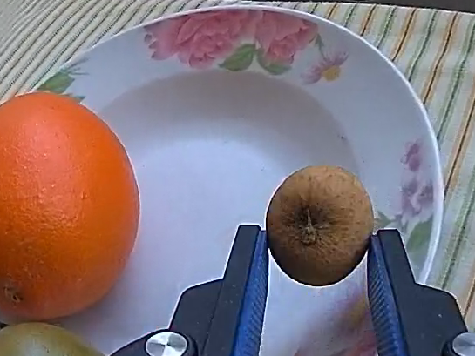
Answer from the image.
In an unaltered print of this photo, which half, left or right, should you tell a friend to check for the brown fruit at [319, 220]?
right

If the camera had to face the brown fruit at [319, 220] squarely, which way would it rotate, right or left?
right

